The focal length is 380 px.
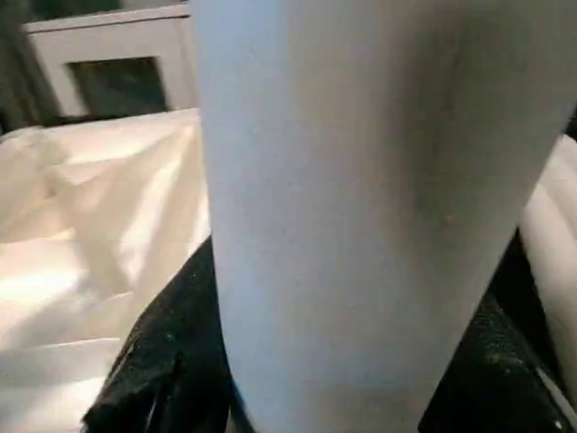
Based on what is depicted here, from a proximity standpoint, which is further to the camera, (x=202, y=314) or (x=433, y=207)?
(x=202, y=314)

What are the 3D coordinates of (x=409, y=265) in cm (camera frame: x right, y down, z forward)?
(1.7, 0.7, 5.2)

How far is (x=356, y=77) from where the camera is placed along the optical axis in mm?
41

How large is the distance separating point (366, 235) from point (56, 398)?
0.876ft

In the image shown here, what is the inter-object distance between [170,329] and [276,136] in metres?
0.039

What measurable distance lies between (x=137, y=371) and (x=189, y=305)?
0.015 meters

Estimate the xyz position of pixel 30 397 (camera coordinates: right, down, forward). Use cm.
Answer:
(-16.1, 11.3, 23.3)

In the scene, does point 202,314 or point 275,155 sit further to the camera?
point 202,314

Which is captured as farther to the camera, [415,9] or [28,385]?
[28,385]

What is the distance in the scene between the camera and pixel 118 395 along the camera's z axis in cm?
5.3

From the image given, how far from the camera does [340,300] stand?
0.055m

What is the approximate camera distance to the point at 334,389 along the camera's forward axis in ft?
0.211

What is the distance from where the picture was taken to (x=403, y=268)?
0.052 m

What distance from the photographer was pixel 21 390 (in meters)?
0.231

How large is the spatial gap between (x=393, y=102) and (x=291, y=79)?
0.039 feet

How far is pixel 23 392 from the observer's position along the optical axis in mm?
232

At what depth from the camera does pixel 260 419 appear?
72 mm

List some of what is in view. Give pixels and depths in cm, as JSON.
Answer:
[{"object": "leg", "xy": [364, 203], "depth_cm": 4.8}]
